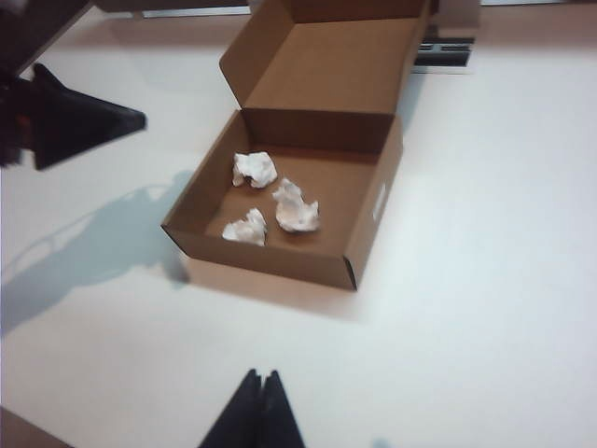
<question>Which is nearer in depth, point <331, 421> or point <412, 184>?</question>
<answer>Looks like point <331, 421>.</answer>
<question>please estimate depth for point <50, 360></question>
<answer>It's roughly 44.9cm from the lens.</answer>
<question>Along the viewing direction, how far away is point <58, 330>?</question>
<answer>I'd estimate 47.1cm.</answer>
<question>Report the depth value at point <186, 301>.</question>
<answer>It's roughly 44.9cm from the lens.</answer>
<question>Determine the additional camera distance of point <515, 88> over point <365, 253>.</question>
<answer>Estimated 10.2cm.</answer>
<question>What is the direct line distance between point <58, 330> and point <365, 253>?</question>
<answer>Approximately 34.8cm.</answer>
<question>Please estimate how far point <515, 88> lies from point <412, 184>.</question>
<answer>Estimated: 18.2cm.</answer>
